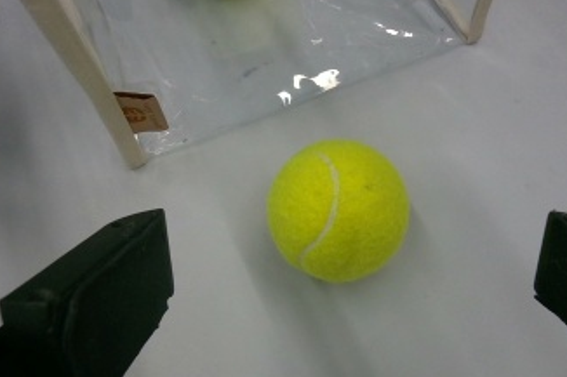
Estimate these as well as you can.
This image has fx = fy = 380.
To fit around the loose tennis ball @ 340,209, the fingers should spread 6.2 cm.
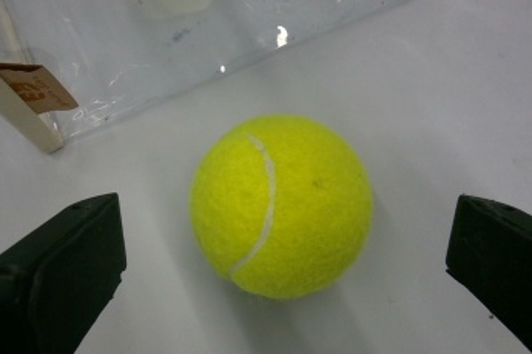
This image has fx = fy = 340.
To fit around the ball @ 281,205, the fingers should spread 5.8 cm.
